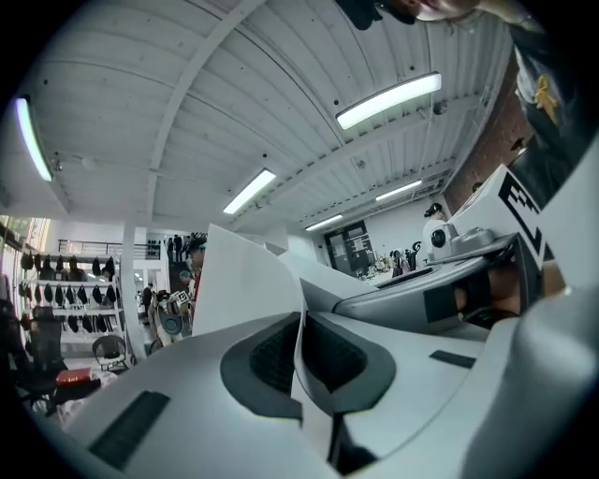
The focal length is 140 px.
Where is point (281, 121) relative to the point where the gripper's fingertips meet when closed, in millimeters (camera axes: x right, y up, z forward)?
(-237, 1438, 1222)

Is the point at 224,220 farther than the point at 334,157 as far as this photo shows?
Yes

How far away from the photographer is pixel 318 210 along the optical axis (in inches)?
161.18

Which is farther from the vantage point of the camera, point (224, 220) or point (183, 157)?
point (224, 220)

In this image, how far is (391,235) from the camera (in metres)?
4.187

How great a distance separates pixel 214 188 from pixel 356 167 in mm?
2629

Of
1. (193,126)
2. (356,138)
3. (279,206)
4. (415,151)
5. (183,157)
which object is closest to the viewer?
(193,126)

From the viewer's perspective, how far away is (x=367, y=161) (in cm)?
229.8

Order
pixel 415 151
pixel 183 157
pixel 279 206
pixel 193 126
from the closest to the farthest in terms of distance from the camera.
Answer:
pixel 193 126
pixel 183 157
pixel 415 151
pixel 279 206

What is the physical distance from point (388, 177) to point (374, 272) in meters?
2.282

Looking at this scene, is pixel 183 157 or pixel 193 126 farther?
pixel 183 157

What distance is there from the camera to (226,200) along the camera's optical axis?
261.5cm

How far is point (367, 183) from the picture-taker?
3093 millimetres

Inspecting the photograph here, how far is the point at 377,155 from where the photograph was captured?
7.065ft

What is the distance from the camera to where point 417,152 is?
205.0 cm

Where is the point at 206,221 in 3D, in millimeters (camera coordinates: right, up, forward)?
(-2381, 506, 3158)

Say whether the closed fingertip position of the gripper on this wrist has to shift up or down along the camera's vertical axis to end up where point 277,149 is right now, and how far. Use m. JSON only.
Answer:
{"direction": "up", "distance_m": 1.324}

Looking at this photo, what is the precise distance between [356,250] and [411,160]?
2.971m

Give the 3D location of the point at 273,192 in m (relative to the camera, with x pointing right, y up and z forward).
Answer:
(-0.540, 0.969, 2.677)

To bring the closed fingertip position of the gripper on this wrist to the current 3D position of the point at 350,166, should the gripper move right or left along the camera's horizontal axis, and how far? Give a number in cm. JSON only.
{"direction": "right", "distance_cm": 92.0}

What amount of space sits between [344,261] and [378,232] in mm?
1511

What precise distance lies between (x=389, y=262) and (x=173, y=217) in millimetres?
5202

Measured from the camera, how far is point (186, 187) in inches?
74.69

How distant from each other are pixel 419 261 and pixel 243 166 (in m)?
5.280

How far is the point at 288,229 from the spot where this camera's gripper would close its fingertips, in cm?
412.2

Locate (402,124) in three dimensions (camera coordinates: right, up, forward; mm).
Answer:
(1376, 1580, 1340)

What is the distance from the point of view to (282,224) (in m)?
4.197
